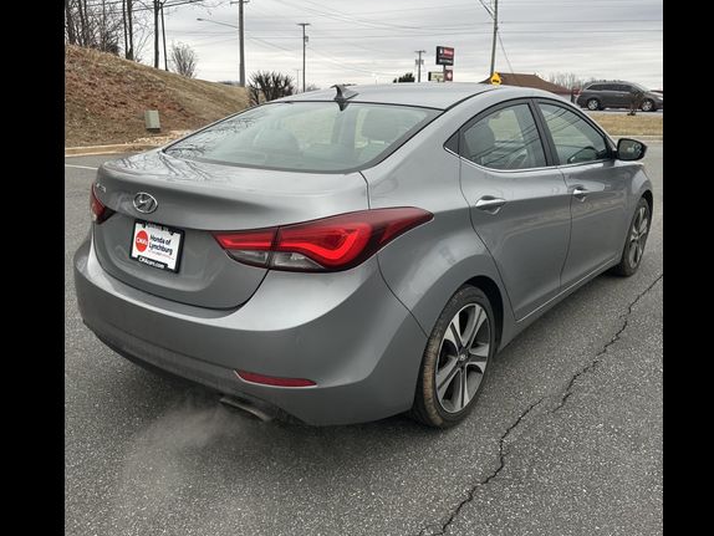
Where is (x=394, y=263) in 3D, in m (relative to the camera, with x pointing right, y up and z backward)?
(0.14, 0.02, -2.20)

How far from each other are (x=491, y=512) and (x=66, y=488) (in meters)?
1.61

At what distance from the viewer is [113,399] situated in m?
2.93

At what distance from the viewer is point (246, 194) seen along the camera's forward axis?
7.00 ft

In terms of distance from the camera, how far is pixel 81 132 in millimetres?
15929

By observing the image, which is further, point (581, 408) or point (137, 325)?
point (581, 408)

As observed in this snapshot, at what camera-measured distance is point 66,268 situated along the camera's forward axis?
16.3ft

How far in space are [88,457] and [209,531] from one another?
73 cm

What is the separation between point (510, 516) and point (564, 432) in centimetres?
67

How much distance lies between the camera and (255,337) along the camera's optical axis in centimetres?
207

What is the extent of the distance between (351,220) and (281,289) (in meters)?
0.34

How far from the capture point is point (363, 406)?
2.22 meters

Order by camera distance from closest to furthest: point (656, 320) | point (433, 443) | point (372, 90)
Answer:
point (433, 443) < point (372, 90) < point (656, 320)

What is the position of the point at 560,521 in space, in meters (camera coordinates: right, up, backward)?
(0.73, -0.91, -2.15)

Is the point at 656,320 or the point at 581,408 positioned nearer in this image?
the point at 581,408

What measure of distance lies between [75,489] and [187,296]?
0.86 m

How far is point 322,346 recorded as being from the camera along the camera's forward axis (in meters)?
2.07

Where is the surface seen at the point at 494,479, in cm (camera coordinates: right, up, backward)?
(54, -83, -238)

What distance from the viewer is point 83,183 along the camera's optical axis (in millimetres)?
9213

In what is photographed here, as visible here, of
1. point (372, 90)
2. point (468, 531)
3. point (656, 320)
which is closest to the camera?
point (468, 531)

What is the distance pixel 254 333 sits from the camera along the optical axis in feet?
6.77

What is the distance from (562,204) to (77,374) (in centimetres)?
275
